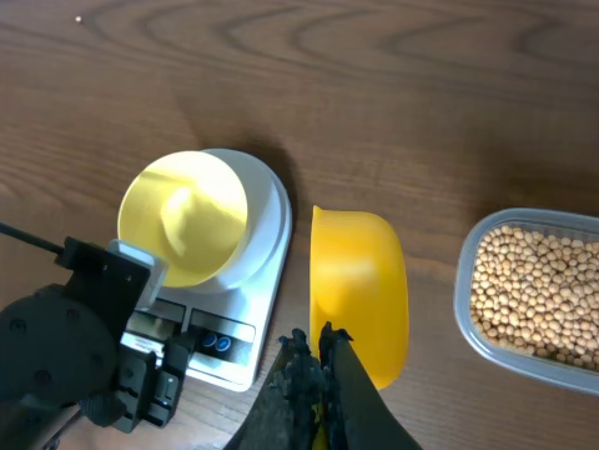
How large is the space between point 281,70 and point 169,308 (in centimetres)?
28.3

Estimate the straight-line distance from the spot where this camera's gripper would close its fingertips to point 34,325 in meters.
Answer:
0.158

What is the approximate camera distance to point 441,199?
0.389 meters

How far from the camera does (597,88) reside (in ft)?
1.265

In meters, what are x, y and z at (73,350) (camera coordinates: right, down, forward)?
(-0.110, 0.061, 0.196)

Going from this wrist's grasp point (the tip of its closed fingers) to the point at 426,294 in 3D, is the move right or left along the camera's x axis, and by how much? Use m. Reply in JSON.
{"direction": "right", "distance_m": 0.116}

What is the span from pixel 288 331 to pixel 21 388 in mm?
245

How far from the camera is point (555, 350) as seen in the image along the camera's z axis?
296mm

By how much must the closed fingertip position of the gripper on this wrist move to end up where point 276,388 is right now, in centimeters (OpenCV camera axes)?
(-0.5, -0.5, -2.1)

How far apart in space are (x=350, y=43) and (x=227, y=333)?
0.334 meters

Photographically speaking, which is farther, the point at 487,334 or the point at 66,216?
the point at 66,216

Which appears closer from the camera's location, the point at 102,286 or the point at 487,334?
the point at 102,286

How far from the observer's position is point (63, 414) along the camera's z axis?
0.652ft

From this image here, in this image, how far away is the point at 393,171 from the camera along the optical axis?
40.5cm

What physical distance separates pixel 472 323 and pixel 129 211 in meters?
0.298

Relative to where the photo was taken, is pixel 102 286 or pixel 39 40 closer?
pixel 102 286

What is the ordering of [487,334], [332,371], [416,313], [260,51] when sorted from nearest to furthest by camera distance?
[332,371] → [487,334] → [416,313] → [260,51]

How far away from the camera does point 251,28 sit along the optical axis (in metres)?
0.478

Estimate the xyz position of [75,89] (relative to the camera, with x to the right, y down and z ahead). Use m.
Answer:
(-0.283, -0.171, 0.509)

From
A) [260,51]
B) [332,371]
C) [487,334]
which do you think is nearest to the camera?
[332,371]

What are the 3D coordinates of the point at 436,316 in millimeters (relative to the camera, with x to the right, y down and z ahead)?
(124, 83, 366)

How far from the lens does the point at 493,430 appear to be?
336 millimetres

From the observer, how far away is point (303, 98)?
1.454 feet

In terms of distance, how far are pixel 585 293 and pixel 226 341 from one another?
29.8 centimetres

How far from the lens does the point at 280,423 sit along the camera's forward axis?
6.3 centimetres

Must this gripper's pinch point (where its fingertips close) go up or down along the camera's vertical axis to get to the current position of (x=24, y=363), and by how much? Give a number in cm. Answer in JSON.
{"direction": "down", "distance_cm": 2.6}

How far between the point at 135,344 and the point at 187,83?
11.68 inches
